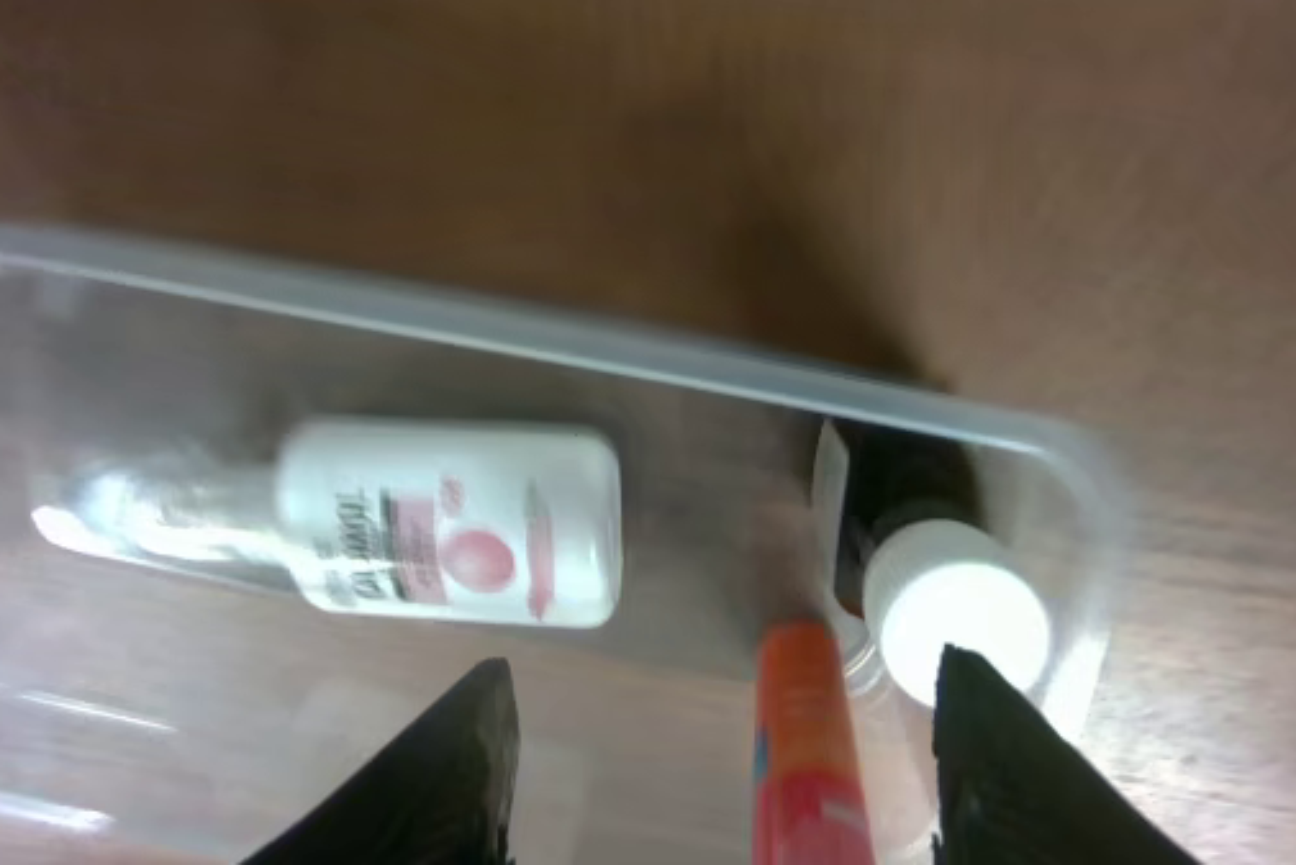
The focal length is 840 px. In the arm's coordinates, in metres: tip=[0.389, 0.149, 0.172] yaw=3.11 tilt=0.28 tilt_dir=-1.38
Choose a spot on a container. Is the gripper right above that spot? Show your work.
Container: at (132, 709)
Where the gripper would land: (730, 427)
Gap right in the picture ≈ -0.219 m
Gap up in the picture ≈ -0.110 m
Picture right, in the arm's axes = (cos(yaw), sin(yaw)) = (cos(3.11), sin(3.11)) = (-1.000, 0.032)
Picture up, in the arm's axes = (-sin(yaw), cos(yaw)) = (-0.032, -1.000)
Move = gap right × picture right + gap up × picture up = -0.219 × (-1.000, 0.032) + (-0.110) × (-0.032, -1.000) = (0.223, 0.103) m
Goal = tip + move = (0.389, 0.149) + (0.223, 0.103) = (0.612, 0.252) m
Distance to move = √(0.223² + 0.103²) = 0.246 m
Lined up (within 0.02 m)? 0.246 ≥ 0.02, so no
